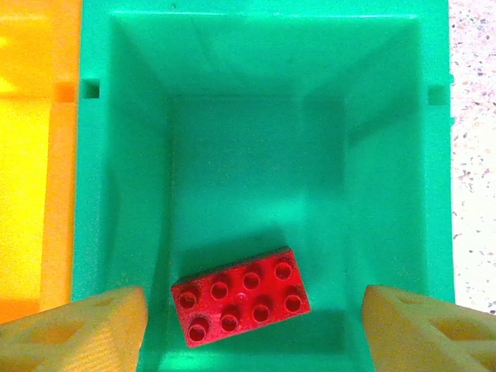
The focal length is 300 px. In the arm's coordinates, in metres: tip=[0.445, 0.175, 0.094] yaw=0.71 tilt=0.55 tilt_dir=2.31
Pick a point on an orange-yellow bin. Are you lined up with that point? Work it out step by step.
Orange-yellow bin: at (40, 30)
Where the gripper would land: (255, 270)
Error right in the image ≈ -0.076 m
Error up in the image ≈ 0.093 m
Image right, in the arm's axes = (cos(yaw), sin(yaw)) = (cos(0.71), sin(0.71)) = (0.758, 0.652)
Image up, in the arm's axes = (-sin(yaw), cos(yaw)) = (-0.652, 0.758)
Move = error right * image right + error up * image up = -0.076 * (0.758, 0.652) + 0.093 * (-0.652, 0.758) = (-0.118, 0.021) m
Goal = tip + move = (0.445, 0.175) + (-0.118, 0.021) = (0.327, 0.196) m
Length of the move = sqrt((-0.118)^2 + 0.021^2) = 0.120 m
Lined up (within 0.02 m)? 0.120 >= 0.02, so no
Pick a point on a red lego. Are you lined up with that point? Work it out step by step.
Red lego: at (250, 294)
Where the gripper would land: (255, 270)
Error right in the image ≈ -0.003 m
Error up in the image ≈ -0.012 m
Image right, in the arm's axes = (cos(yaw), sin(yaw)) = (cos(0.71), sin(0.71)) = (0.758, 0.652)
Image up, in the arm's axes = (-sin(yaw), cos(yaw)) = (-0.652, 0.758)
Move = error right * image right + error up * image up = -0.003 * (0.758, 0.652) + (-0.012) * (-0.652, 0.758) = (0.006, -0.011) m
Goal = tip + move = (0.445, 0.175) + (0.006, -0.011) = (0.451, 0.164) m
Length of the move = sqrt(0.006^2 + (-0.011)^2) = 0.013 m
Lined up (within 0.02 m)? 0.013 < 0.02, so yes
